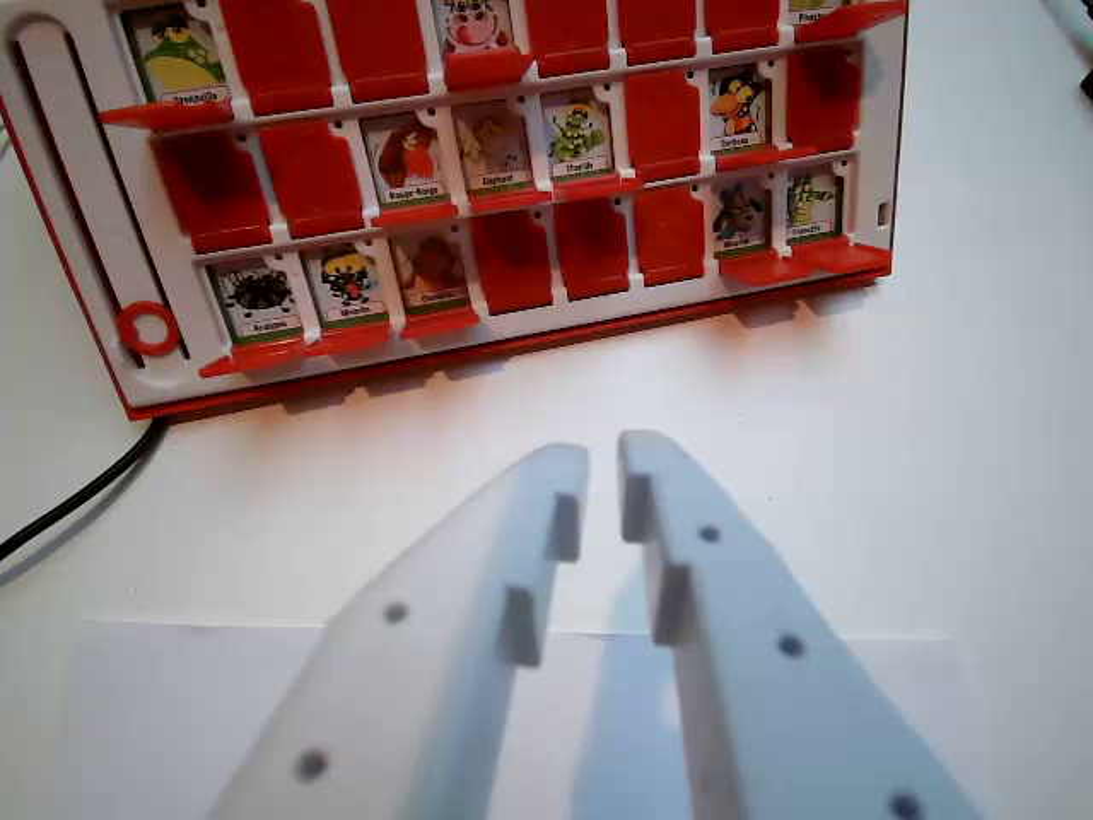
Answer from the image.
the green-figure card at (581,134) width across (millimeters): 23
distance between the white paper sheet at (137,718) and the brown-animal picture card at (410,163) (millimeters): 206
range to the green-figure card at (581,134) (millimeters): 217
